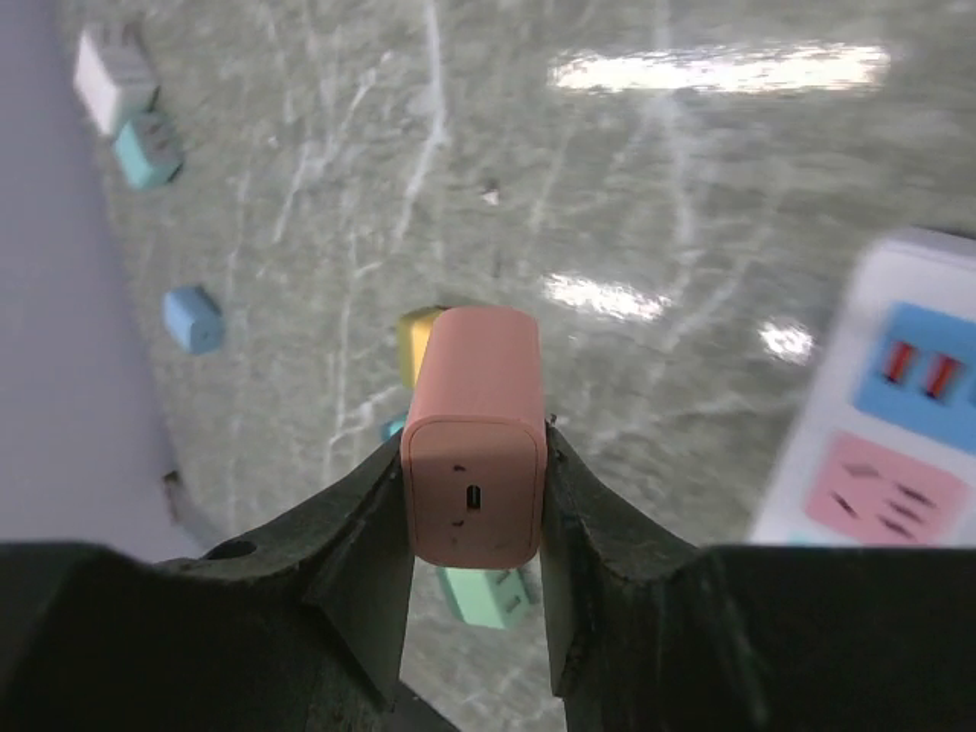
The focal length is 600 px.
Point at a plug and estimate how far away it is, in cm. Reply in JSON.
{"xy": [471, 382], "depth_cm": 11.9}
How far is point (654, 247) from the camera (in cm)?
22.8
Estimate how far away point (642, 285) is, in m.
0.237
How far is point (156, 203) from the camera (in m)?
0.508
